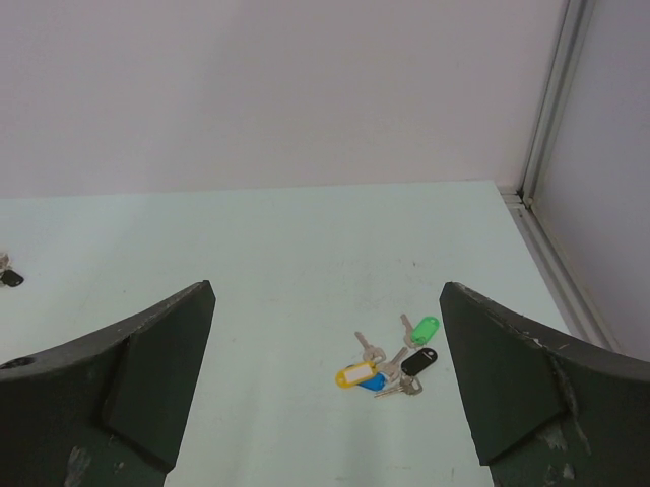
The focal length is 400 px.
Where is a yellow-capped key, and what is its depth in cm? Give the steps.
Position in the image: (364, 370)
Edges: (336, 382), (374, 366)
Span in the image = √((374 − 336)² + (382 − 366)²) = 41 px
Physical span ≈ 4.7 cm
Distance from the camera = focal length × physical span ÷ span in the image = 400 × 4.7 ÷ 41 = 45.9 cm
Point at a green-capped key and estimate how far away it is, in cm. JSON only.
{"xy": [428, 327], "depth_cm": 49.3}
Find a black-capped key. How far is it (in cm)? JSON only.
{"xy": [423, 357], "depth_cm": 45.8}
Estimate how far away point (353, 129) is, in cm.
70.9
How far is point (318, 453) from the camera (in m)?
0.388
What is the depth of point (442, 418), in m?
0.405
